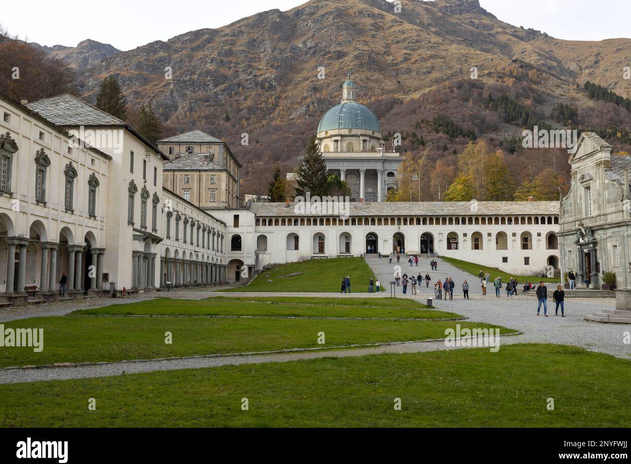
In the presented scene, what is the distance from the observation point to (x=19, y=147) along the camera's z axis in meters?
32.5

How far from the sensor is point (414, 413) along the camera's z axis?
901cm

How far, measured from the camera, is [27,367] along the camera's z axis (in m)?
13.0

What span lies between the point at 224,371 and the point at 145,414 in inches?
151

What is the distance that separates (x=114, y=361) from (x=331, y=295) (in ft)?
105

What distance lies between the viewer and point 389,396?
10123mm

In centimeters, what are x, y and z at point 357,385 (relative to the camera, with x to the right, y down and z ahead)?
(76, 281, 1106)

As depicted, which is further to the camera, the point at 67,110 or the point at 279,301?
the point at 67,110

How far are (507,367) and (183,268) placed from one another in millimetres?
55364

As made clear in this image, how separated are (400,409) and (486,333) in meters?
12.1

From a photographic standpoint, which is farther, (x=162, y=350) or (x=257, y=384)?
(x=162, y=350)

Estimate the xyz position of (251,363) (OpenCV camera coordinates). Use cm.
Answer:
(-145, 299, 1378)

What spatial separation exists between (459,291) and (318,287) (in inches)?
518

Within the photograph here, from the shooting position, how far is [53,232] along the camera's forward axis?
36.5 metres

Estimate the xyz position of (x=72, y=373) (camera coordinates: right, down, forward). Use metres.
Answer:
(-5.05, 2.93, 12.60)

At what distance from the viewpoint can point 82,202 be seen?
133 ft

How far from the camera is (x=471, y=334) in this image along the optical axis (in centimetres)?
1985

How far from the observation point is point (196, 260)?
69849 mm

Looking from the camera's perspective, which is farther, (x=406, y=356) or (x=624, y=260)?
(x=624, y=260)

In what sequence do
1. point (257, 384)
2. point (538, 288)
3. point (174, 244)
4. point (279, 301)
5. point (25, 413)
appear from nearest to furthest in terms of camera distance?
point (25, 413) → point (257, 384) → point (538, 288) → point (279, 301) → point (174, 244)

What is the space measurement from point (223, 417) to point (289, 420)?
0.96m

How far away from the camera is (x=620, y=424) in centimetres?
834

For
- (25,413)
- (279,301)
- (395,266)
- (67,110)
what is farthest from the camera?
(395,266)
